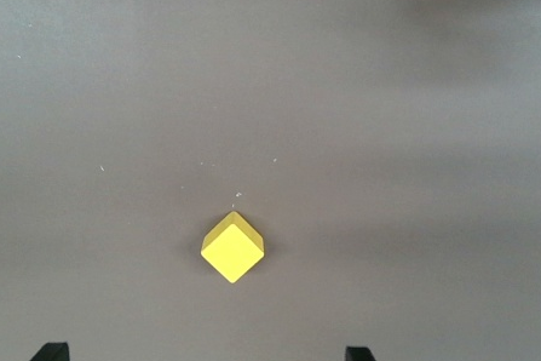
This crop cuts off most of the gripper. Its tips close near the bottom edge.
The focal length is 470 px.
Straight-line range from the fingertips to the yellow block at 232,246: 32.7 centimetres.
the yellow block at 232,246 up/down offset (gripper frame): 4.0 centimetres down.
